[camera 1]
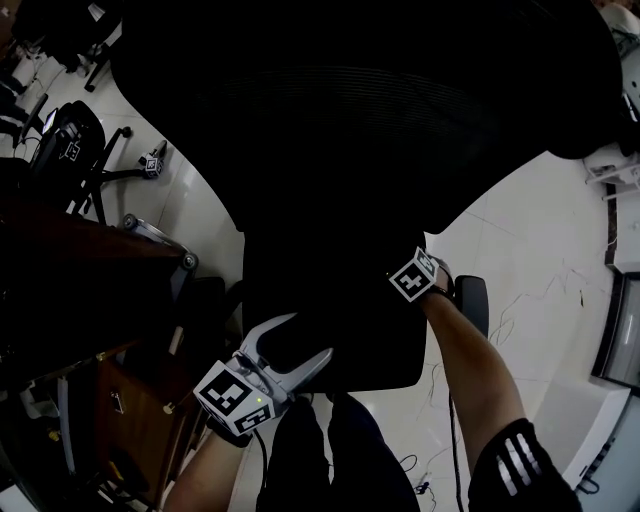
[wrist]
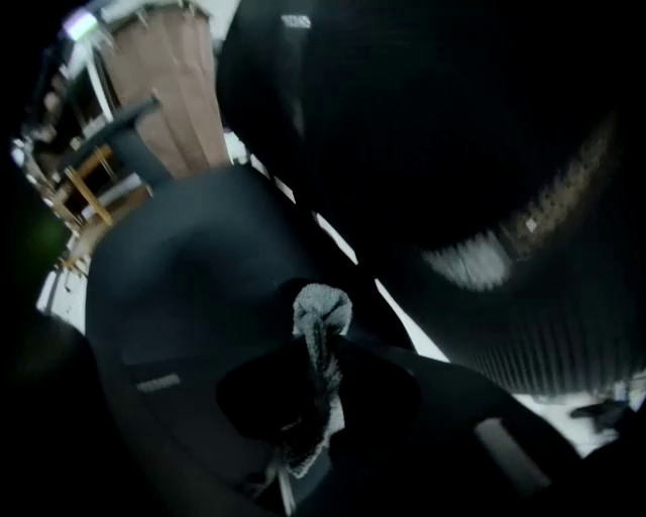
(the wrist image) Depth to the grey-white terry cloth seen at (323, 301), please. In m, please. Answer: 0.11 metres
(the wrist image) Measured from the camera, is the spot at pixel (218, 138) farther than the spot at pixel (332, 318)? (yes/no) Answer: yes
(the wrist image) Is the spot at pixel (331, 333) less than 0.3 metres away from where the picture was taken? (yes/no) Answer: yes
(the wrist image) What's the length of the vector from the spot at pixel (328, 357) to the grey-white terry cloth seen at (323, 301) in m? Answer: 0.04 metres
